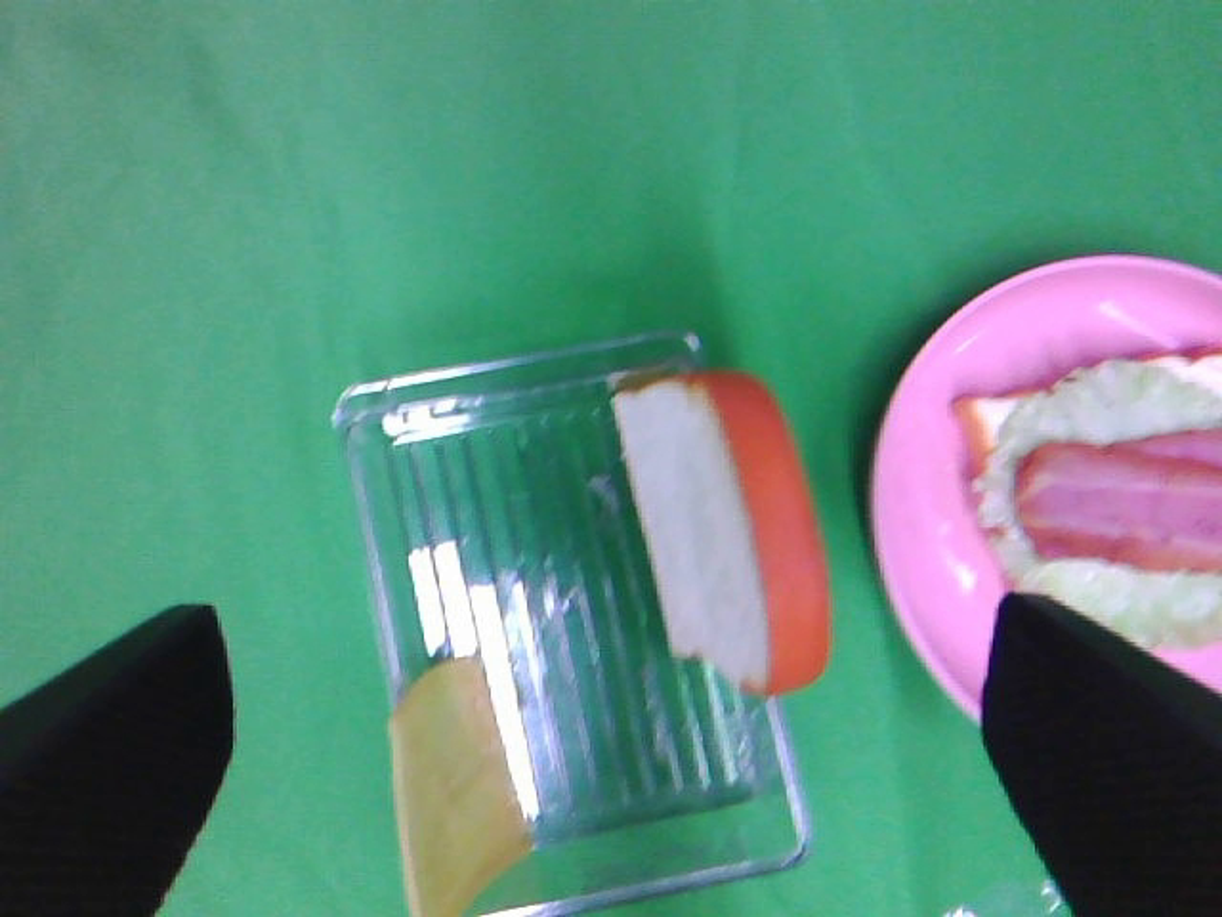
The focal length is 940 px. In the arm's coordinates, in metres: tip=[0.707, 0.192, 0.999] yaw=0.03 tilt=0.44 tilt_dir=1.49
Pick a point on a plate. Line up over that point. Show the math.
Plate: at (1072, 314)
Where the gripper would land: (558, 540)
Offset right in the picture ≈ 0.209 m
Offset up in the picture ≈ 0.096 m
Picture right, in the arm's axes = (cos(yaw), sin(yaw)) = (cos(0.03), sin(0.03)) = (1.000, 0.030)
Picture up, in the arm's axes = (-sin(yaw), cos(yaw)) = (-0.030, 1.000)
Move = offset right * picture right + offset up * picture up = 0.209 * (1.000, 0.030) + 0.096 * (-0.030, 1.000) = (0.206, 0.102) m
Target = tip + move = (0.707, 0.192) + (0.206, 0.102) = (0.913, 0.294) m
Distance to move = sqrt(0.206^2 + 0.102^2) = 0.230 m
Already lined up (within 0.02 m)? 0.230 >= 0.02, so no
